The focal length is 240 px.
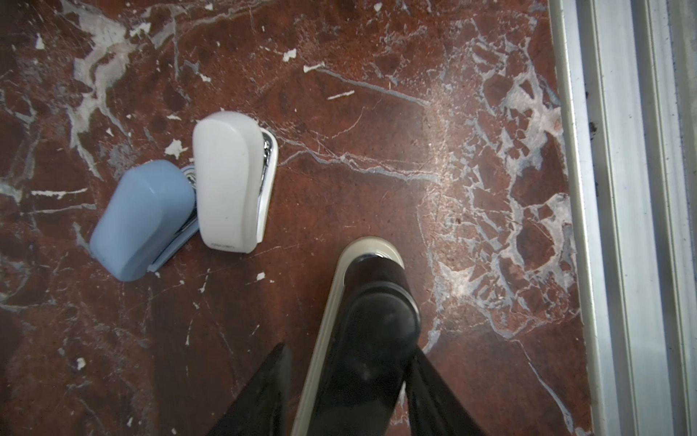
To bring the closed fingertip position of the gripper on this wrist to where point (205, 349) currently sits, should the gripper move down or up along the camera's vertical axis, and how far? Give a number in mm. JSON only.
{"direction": "down", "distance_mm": 21}

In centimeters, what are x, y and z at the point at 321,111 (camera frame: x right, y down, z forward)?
(-1.5, -5.6, 13.9)

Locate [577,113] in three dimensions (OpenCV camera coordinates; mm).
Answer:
(130, -54, 138)

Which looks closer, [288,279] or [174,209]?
[174,209]

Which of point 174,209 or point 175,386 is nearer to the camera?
point 174,209

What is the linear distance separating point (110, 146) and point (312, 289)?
13.8cm

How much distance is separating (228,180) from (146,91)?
0.089 meters

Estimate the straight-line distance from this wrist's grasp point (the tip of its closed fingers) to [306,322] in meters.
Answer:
0.052

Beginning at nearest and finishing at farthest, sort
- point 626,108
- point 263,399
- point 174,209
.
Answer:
point 263,399 → point 174,209 → point 626,108

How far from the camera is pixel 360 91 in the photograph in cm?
13.8

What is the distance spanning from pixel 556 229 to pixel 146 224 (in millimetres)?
209

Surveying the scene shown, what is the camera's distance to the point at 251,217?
4.60 inches

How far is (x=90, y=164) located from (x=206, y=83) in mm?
80

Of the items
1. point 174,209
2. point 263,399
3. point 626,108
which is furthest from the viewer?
point 626,108

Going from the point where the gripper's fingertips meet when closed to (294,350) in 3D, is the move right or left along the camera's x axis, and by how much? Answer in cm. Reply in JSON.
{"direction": "left", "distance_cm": 3.0}

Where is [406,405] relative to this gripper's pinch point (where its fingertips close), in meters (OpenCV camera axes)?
(0.035, 0.050, 0.046)

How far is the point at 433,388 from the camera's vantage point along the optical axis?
6.9 cm

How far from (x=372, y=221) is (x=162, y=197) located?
0.329 feet

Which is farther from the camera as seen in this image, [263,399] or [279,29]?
[279,29]

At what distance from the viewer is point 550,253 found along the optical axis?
139mm

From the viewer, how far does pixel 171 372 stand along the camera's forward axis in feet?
0.462

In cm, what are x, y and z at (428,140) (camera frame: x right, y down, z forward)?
(4.6, -4.1, 13.8)

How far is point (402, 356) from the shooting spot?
80 mm

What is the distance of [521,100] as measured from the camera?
13.8 centimetres

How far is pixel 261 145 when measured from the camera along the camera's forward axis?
0.112 m

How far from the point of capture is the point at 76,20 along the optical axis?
139mm

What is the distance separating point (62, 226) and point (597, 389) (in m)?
0.319
